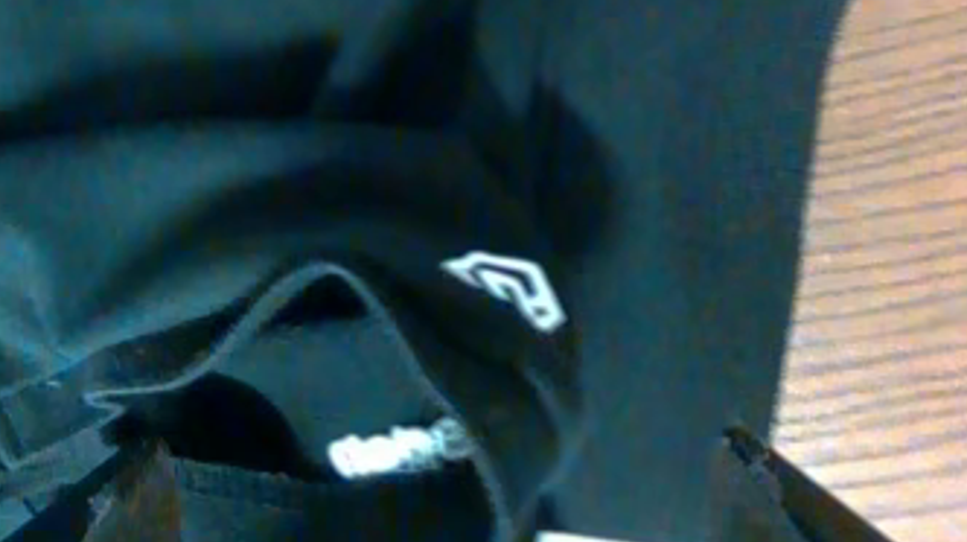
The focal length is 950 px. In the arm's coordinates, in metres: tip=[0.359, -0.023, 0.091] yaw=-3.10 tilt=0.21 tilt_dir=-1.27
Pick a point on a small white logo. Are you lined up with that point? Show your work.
Small white logo: at (505, 275)
Spot straight below the gripper: (454, 308)
Offset right in the image ~ 0.008 m
Offset up in the image ~ 0.005 m
Image right, in the arm's axes = (cos(yaw), sin(yaw)) = (cos(-3.10), sin(-3.10)) = (-0.999, -0.042)
Image up, in the arm's axes = (-sin(yaw), cos(yaw)) = (0.042, -0.999)
Move = offset right * image right + offset up * image up = 0.008 * (-0.999, -0.042) + 0.005 * (0.042, -0.999) = (-0.008, -0.005) m
Target = tip + move = (0.359, -0.023) + (-0.008, -0.005) = (0.351, -0.028) m
Length of the move = sqrt((-0.008)**2 + (-0.005)**2) = 0.009 m
Lined up (within 0.02 m)? 0.009 < 0.02, so yes
